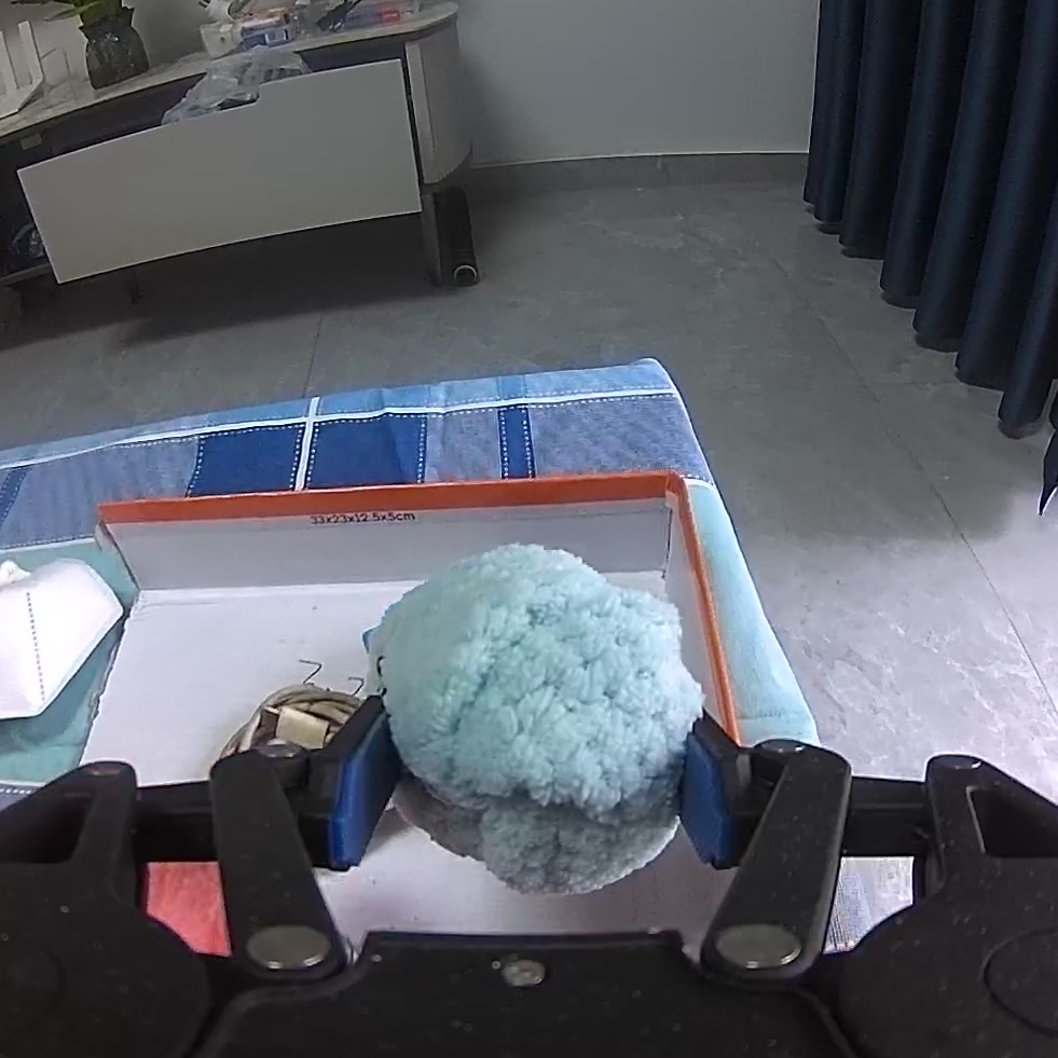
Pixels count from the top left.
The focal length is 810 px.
How wide does the pale blue plush measure in centimetres? Digits only.
Answer: 4.5
How far back from the lens is the pale blue plush in centimetres? Digits only.
Answer: 10.7
